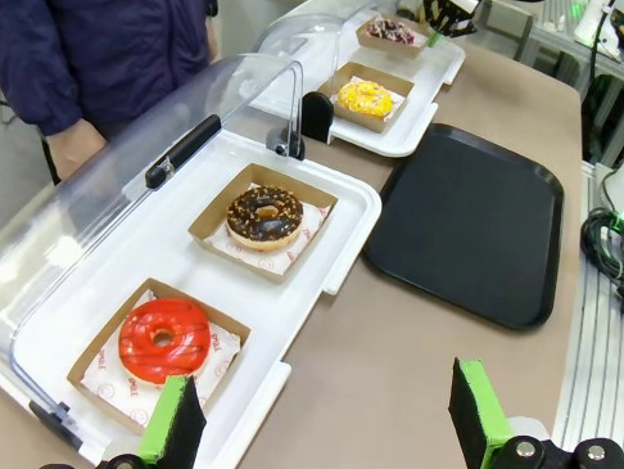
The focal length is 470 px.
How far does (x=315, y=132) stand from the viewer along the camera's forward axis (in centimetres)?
68.9

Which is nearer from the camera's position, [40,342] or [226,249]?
[40,342]

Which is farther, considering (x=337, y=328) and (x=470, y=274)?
(x=470, y=274)

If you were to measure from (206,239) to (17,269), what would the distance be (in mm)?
256

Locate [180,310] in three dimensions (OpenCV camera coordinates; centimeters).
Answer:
(-13.1, 7.6, 44.8)

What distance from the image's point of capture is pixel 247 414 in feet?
1.340

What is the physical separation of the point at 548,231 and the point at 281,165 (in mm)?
405

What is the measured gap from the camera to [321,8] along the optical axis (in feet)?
2.126

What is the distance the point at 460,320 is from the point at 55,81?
0.594m

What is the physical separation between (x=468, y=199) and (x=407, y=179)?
0.309 ft

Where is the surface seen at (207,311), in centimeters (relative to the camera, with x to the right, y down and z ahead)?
(-10.7, 7.9, 46.5)

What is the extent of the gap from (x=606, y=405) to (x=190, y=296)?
0.639 meters

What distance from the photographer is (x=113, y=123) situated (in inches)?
26.58

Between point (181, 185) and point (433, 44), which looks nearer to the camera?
point (181, 185)

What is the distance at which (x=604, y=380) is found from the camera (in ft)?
2.054

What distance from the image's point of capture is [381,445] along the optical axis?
1.374 ft

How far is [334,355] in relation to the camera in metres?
0.479

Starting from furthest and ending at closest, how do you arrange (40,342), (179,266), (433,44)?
(433,44) → (179,266) → (40,342)

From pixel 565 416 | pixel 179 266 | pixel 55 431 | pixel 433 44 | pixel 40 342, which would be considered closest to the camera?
pixel 55 431

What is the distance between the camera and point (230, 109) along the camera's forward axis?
16.63 inches

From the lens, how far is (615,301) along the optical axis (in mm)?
733

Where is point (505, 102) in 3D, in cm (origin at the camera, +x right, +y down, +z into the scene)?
(38.9, -26.5, 85.7)

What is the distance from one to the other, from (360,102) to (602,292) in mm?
561
